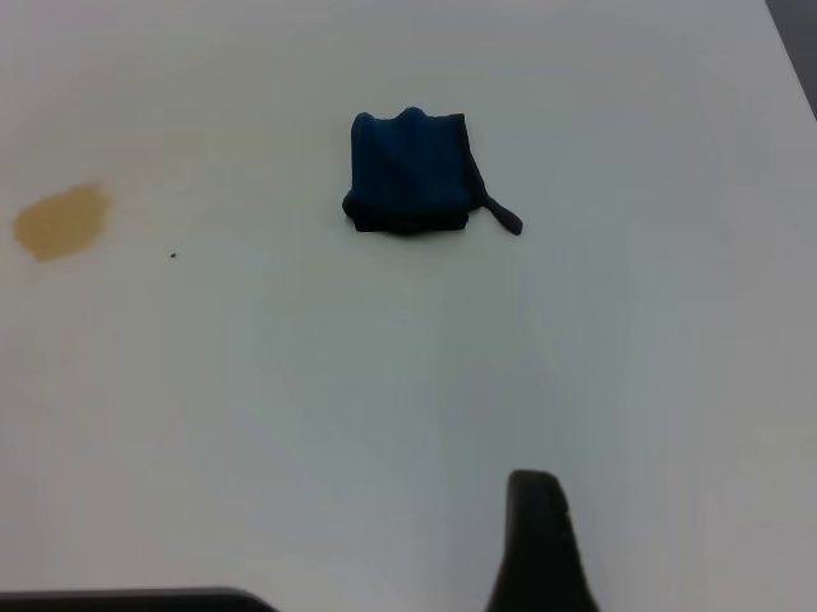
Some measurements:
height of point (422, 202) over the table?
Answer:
0.017 m
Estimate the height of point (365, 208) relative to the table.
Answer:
0.016 m
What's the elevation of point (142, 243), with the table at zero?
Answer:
0.000 m
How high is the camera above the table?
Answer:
0.469 m
